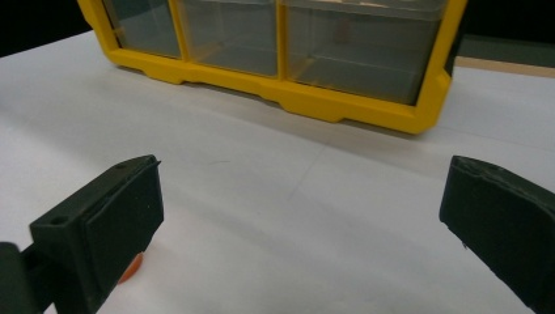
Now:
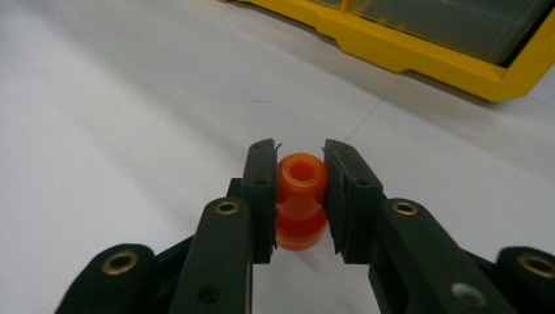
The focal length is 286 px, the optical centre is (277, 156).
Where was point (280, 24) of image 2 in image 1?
[230, 96]
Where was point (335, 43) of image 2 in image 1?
[279, 106]
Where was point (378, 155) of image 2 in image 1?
[329, 191]
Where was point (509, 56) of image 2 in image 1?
[415, 97]
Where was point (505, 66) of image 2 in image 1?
[414, 104]
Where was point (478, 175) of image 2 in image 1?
[416, 195]
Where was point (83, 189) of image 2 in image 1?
hidden
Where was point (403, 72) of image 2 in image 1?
[339, 121]
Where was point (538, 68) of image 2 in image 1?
[435, 103]
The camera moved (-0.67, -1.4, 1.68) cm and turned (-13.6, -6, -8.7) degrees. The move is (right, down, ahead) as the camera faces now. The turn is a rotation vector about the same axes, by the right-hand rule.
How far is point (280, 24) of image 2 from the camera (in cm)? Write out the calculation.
Match in image 1: (230, 96)
Lens distortion: small
With the camera's turn undone = (230, 96) rotated by (13.6, 6, 8.7) degrees = (273, 16)
Parallax in y = 16 - 24 = -8 px, too small to triangulate
Depth ~ 26.6 cm
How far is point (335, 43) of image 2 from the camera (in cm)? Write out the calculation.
Match in image 1: (279, 106)
Lens distortion: small
With the camera's turn undone = (279, 106) rotated by (13.6, 6, 8.7) degrees = (324, 34)
Parallax in x = 324 - 335 = -11 px
Pixels from centre = 324 - 277 = 47 px
Depth = (focal length * move right - pixels from centre * move ahead) / parallax = (286 * (-0.67) - 47 * 1.68) / (-11) = (-191.62 - 78.96) / (-11) = -270.58 / (-11) = 24.6 cm
